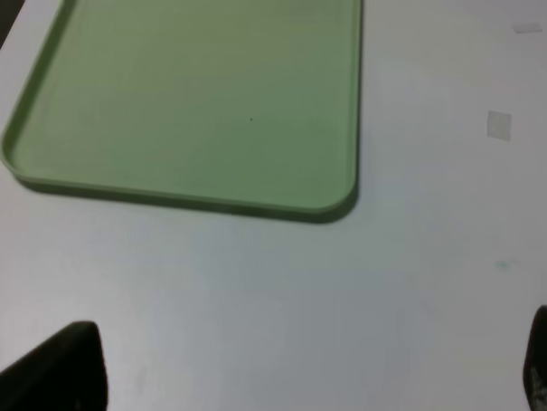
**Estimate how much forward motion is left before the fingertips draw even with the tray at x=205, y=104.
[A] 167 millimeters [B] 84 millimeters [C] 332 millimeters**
[C]

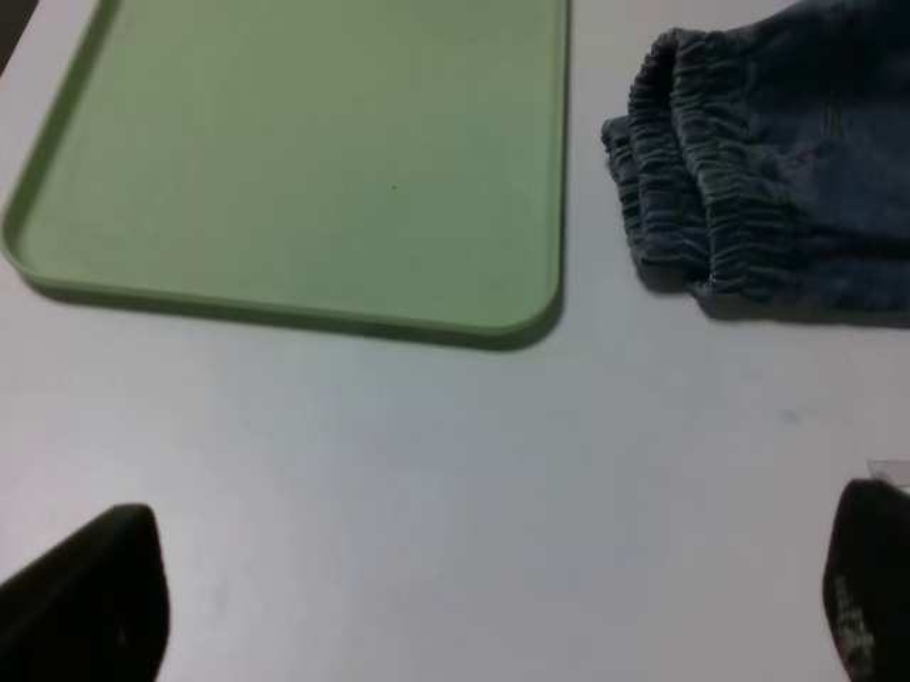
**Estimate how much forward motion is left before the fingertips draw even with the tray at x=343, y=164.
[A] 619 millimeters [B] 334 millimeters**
[B]

